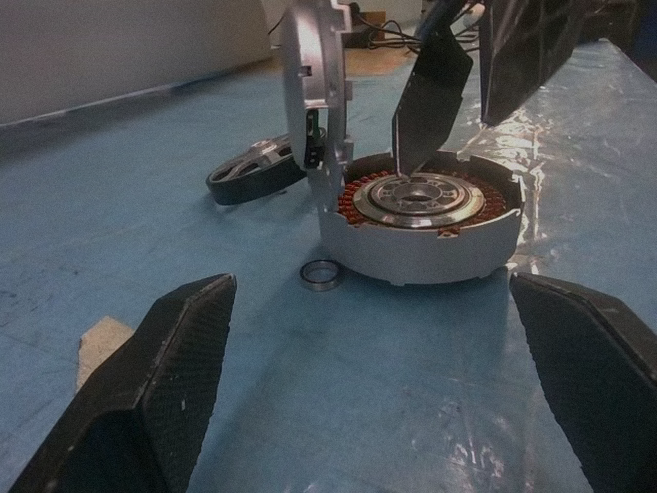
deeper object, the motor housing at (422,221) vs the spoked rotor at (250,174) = The spoked rotor.
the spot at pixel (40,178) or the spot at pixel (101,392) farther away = The spot at pixel (40,178).
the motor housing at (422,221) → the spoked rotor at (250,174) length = 10.9 cm.
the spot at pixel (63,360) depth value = 15.0 cm.
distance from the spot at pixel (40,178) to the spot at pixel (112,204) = 12.2 cm.
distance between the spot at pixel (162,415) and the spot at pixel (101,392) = 1.0 cm.
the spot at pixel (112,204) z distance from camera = 27.4 cm.
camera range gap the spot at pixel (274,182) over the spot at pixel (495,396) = 10.6 cm.
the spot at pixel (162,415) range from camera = 6.4 cm.
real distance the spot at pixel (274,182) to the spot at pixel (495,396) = 15.9 cm.
